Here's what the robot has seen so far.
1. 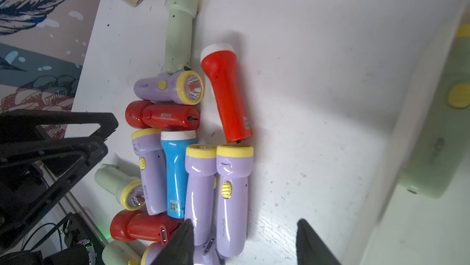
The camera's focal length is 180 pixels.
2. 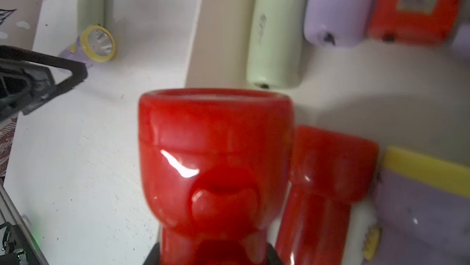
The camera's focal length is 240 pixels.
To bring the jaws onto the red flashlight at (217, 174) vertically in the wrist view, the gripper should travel 5.0 centimeters up.
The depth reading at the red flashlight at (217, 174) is 6.0 centimeters.
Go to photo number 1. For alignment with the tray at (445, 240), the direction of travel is right.
